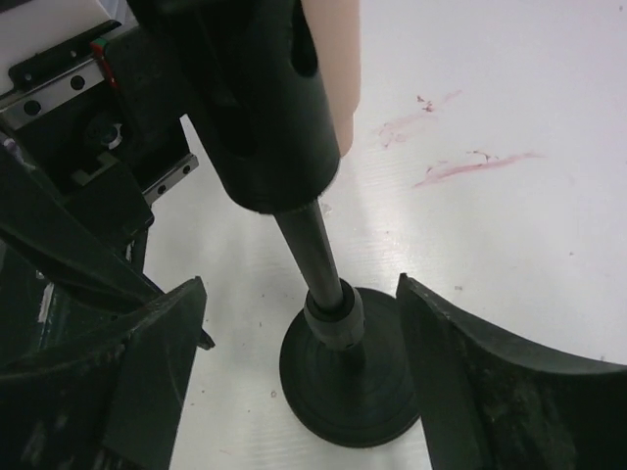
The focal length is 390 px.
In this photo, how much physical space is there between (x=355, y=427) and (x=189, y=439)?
12.1 cm

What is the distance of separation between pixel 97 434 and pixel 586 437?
86 mm

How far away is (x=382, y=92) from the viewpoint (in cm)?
39.9

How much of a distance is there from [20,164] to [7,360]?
10.99 inches

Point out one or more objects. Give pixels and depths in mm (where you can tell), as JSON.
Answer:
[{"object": "peach plastic microphone", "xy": [335, 59]}, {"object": "white table", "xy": [529, 264], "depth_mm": 291}, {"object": "slim black stand pole", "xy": [315, 245]}]

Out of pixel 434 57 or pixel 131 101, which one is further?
pixel 434 57

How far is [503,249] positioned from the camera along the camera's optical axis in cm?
30.0

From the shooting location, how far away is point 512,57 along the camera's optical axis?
391 mm

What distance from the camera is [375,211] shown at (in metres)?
0.334

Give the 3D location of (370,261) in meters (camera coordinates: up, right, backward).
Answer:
(-0.020, 0.044, -0.314)

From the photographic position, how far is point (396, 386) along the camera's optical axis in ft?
0.844

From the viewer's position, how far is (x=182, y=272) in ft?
1.110

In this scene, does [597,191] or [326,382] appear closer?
[326,382]

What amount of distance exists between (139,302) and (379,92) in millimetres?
326

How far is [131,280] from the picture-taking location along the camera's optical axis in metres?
0.163

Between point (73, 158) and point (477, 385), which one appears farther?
point (73, 158)

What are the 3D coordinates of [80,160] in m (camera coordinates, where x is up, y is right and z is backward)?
(0.037, -0.112, -0.181)

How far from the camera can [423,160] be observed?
0.351 metres
